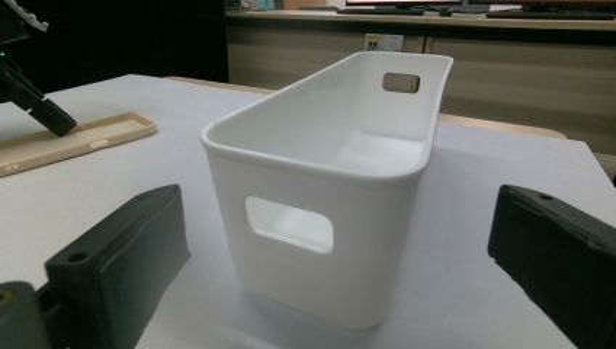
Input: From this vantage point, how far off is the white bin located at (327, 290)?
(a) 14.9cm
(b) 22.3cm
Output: (a) 14.9cm
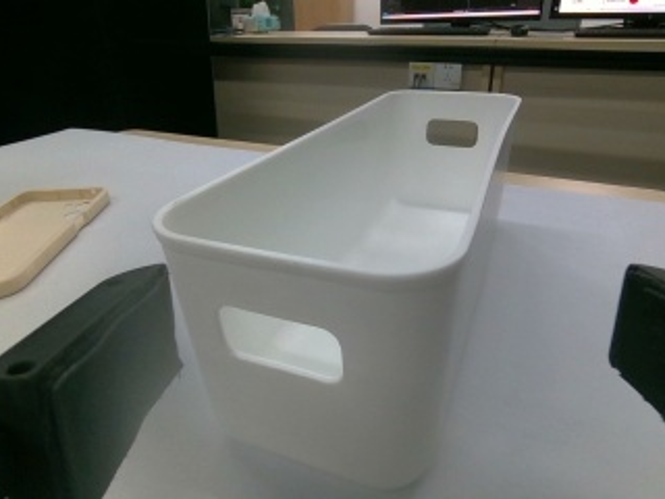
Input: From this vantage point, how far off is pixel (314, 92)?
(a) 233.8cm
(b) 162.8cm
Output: (b) 162.8cm
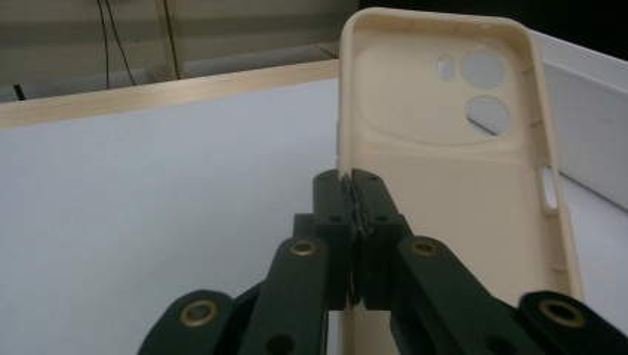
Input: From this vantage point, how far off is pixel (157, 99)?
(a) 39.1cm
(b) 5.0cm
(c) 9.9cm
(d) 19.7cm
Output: (a) 39.1cm
